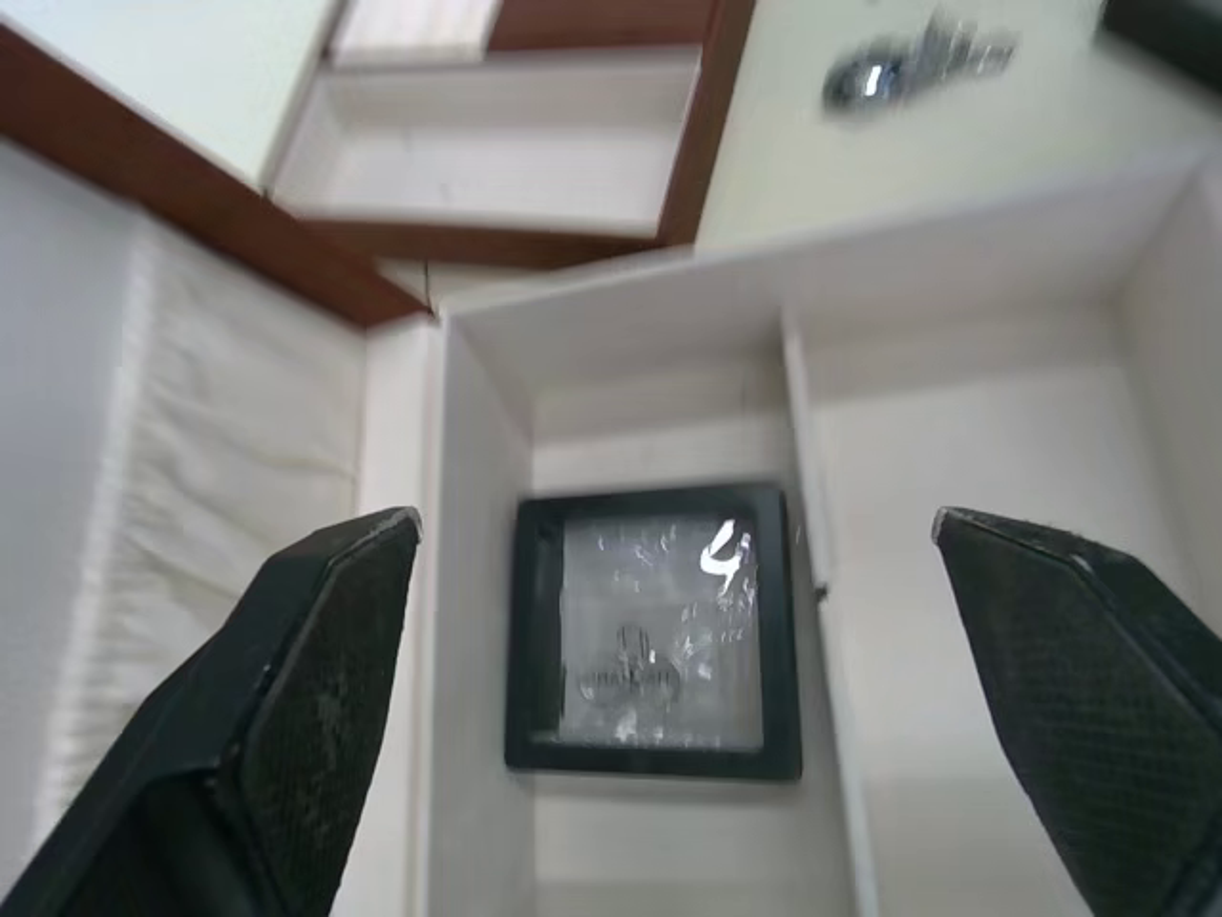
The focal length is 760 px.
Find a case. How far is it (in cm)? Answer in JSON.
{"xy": [653, 627], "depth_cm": 19.2}
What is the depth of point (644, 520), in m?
0.201
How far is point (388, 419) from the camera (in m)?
0.193
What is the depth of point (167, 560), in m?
0.141
